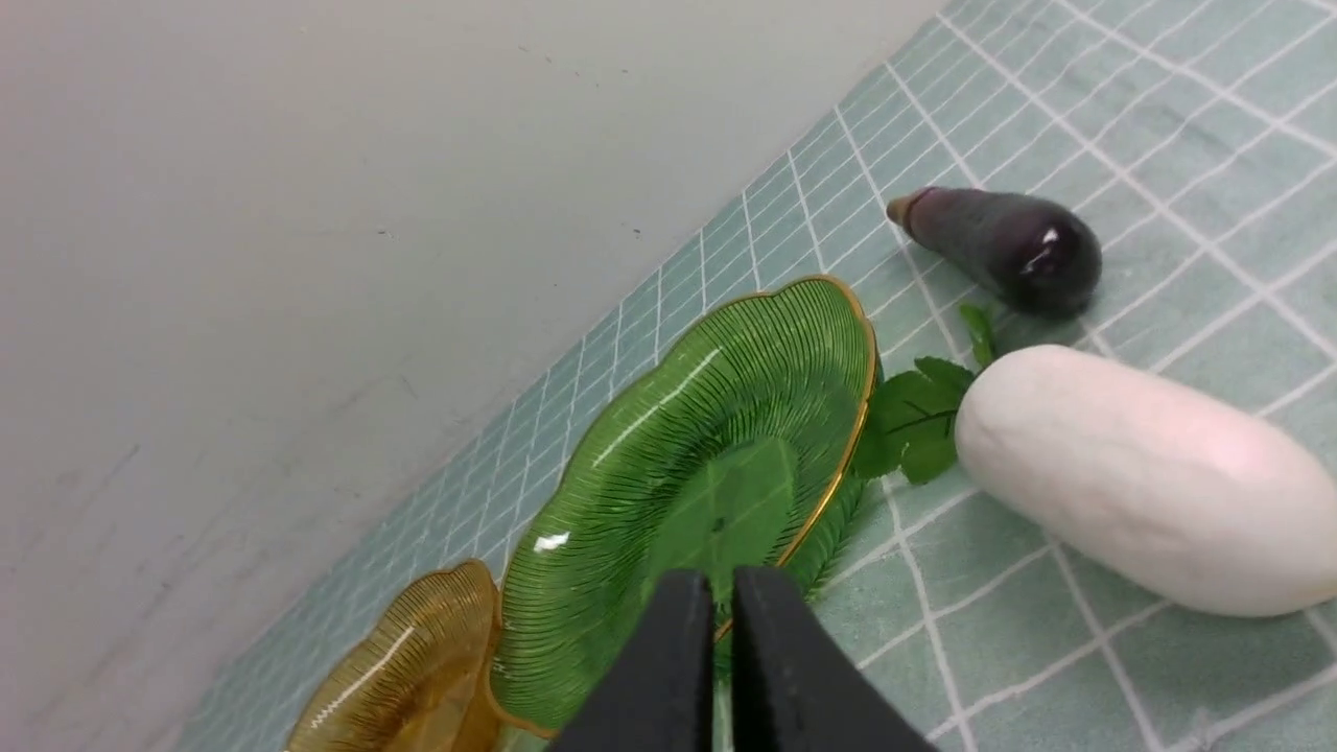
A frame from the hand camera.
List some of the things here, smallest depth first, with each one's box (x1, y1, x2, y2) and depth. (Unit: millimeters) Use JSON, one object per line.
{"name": "white oval object", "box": [955, 345, 1337, 616], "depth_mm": 227}
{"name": "dark purple eggplant", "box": [887, 187, 1102, 318], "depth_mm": 353}
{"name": "green leaf", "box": [851, 413, 899, 479], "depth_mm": 376}
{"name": "green leaf", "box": [901, 437, 957, 486], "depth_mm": 378}
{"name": "green leaf", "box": [870, 371, 961, 425], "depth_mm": 380}
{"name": "green leaf", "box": [915, 357, 976, 397], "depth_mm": 389}
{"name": "green leaf", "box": [959, 304, 996, 371], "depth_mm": 413}
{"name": "green leaf", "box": [641, 437, 798, 602], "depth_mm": 472}
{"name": "green oval plate", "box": [487, 277, 879, 737], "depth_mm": 512}
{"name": "brown plate", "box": [285, 559, 500, 752], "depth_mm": 602}

